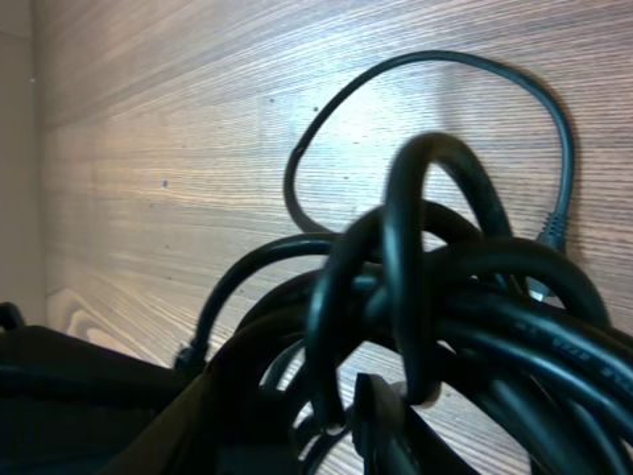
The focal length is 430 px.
Question: Determine whether the spot at column 79, row 107 is located at a distance greater than 100 centimeters from the camera.
Answer: No

Question: Is the spot at column 42, row 352 nearer to the camera than the spot at column 94, row 164, or the other way round?
Answer: The spot at column 42, row 352

Question: Checking: how far is the spot at column 79, row 107 from the spot at column 94, row 164? Report lengths in centimetres.
Answer: Approximately 9.9 centimeters

Question: Is the distance from the camera to the spot at column 451, row 127 smaller than the distance from the camera to the spot at column 3, row 429?
Answer: No

Question: What's the depth of the spot at column 153, row 432 in this frame? Report lengths in centimetres.
Answer: Approximately 6.4 centimeters

Question: Estimate how far the spot at column 153, row 432 lies from the spot at column 3, row 429 in the physical scene. Report lengths in centimetres.
Answer: Approximately 4.7 centimeters

Question: need distance the spot at column 42, row 352 to the spot at column 451, row 127
Report lengths in centimetres.
Answer: Approximately 23.9 centimeters

Question: Less than 60 centimeters between the lens and the spot at column 176, row 71?
Answer: Yes

